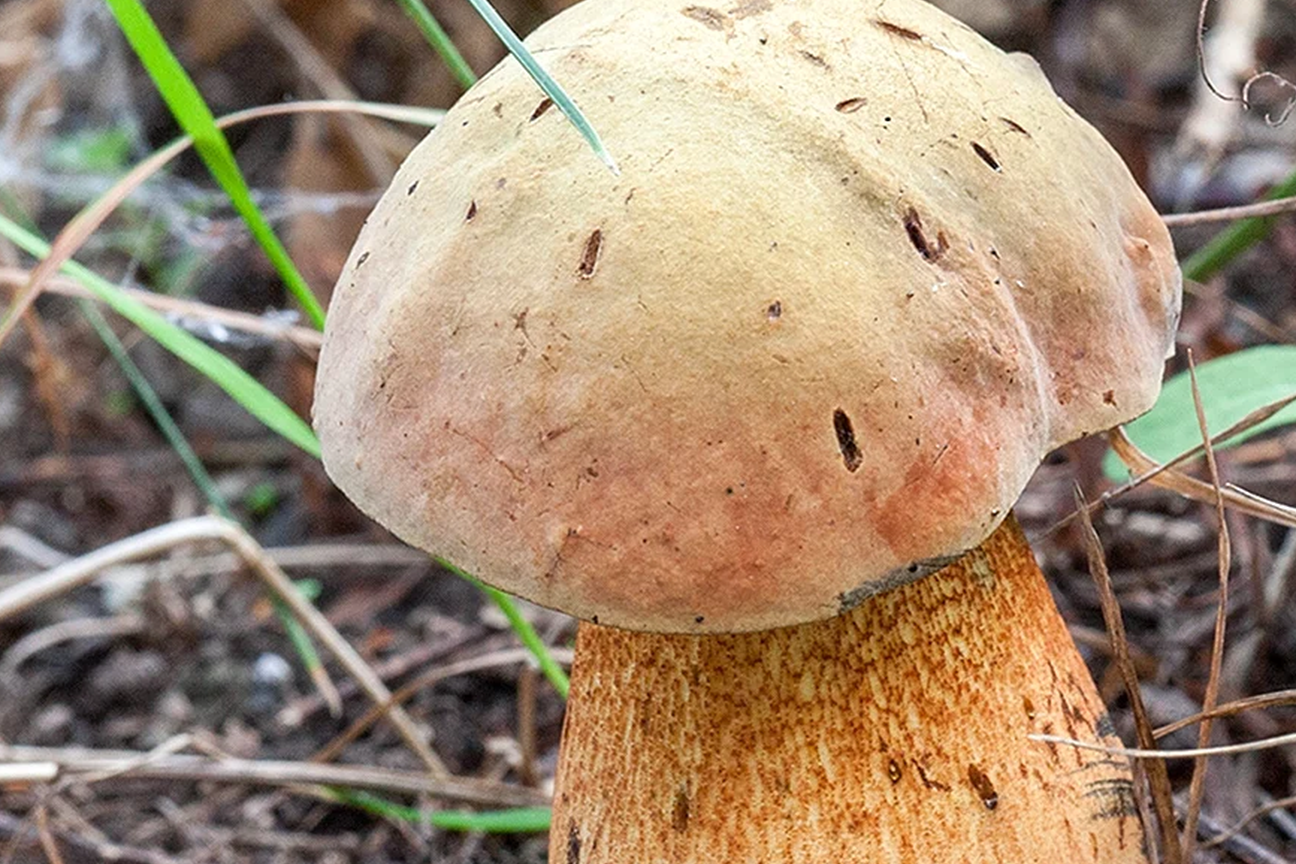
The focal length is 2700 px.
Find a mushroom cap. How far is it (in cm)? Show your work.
Pixel: (737, 307)
Edge pixels: (314, 410), (1147, 208)
Size in pixels = √((1147 - 314)² + (410 - 208)²) = 857 px
Physical size ≈ 8.0 cm
Distance = focal length · physical size / size in pixels = 2700 · 8.0 / 857 = 25.2 cm
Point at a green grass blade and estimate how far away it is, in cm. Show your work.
Pixel: (453, 818)
Edge pixels: (335, 797), (549, 824)
Size in pixels = √((549 - 335)² + (824 - 797)²) = 216 px
Physical size ≈ 2.8 cm
Distance = focal length · physical size / size in pixels = 2700 · 2.8 / 216 = 35.0 cm
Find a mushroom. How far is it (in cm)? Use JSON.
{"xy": [784, 562], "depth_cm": 24.5}
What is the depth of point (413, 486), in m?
0.254
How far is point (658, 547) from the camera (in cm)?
24.5
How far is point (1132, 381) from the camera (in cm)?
26.6
